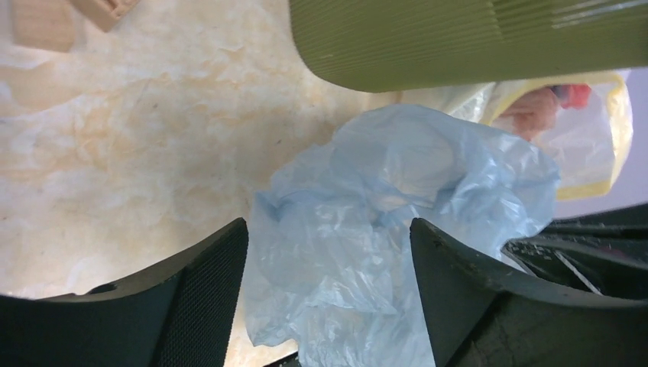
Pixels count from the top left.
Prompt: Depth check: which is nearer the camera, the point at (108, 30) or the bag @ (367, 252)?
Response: Pretty sure it's the bag @ (367, 252).

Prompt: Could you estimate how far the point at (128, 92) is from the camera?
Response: Close to 24.0 cm.

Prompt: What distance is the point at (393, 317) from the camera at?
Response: 19.7 cm or so.

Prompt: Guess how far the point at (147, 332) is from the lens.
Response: I'd say 6.8 cm.

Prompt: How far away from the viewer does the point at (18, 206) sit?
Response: That's 19.9 cm.

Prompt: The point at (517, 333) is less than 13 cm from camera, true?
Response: yes

